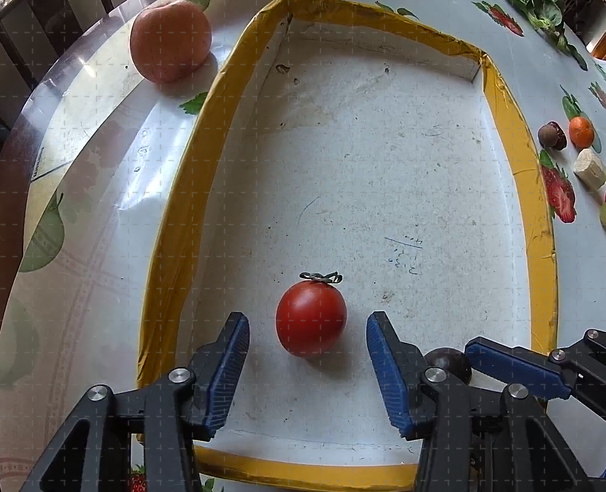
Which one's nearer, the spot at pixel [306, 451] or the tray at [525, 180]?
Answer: the spot at pixel [306, 451]
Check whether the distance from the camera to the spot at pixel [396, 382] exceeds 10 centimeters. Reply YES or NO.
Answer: NO
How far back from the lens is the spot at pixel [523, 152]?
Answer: 14.4 centimeters
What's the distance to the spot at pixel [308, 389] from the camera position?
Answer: 12.5 centimeters
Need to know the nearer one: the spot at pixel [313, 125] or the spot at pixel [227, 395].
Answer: the spot at pixel [227, 395]
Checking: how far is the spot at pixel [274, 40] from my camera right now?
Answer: 18.0 centimeters
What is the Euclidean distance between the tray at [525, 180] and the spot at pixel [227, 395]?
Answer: 19.8 centimeters
